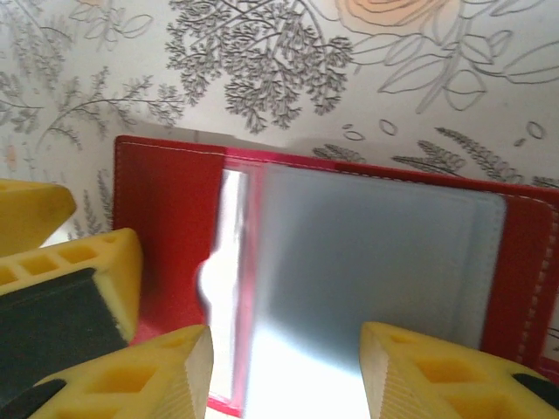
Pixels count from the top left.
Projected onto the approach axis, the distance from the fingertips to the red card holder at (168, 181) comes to 2.3 in.
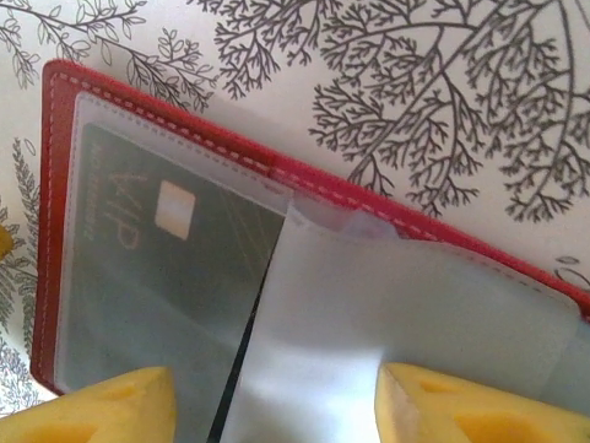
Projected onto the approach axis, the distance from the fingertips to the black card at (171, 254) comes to 0.9 in.
